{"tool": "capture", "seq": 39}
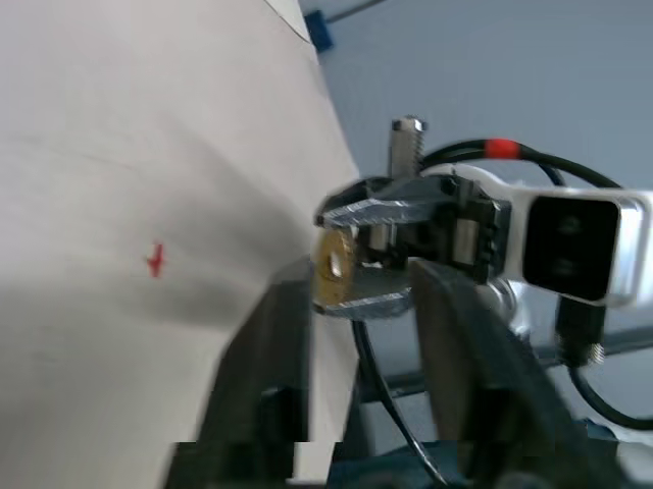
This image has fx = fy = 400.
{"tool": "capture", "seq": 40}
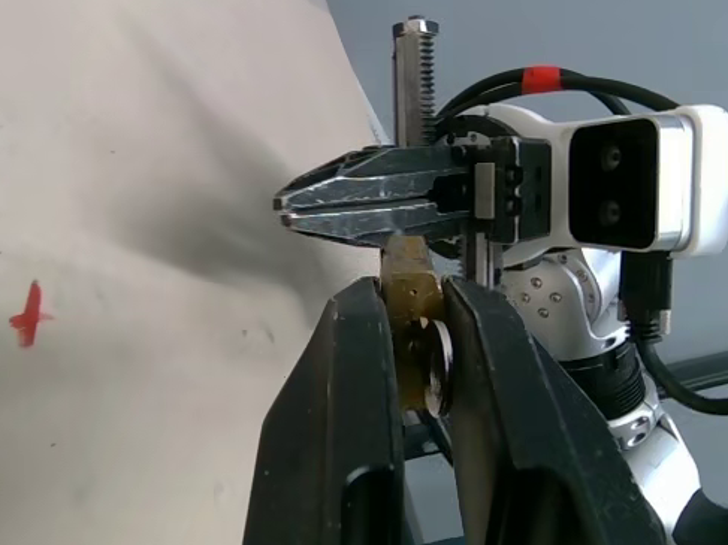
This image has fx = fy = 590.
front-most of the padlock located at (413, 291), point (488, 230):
the padlock located at (413, 291)
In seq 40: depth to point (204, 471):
177 millimetres
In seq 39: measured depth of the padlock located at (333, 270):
119 millimetres
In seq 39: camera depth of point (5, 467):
86 millimetres
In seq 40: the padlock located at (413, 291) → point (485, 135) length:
125 millimetres
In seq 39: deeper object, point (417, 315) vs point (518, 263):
point (518, 263)
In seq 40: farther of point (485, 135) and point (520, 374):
point (485, 135)
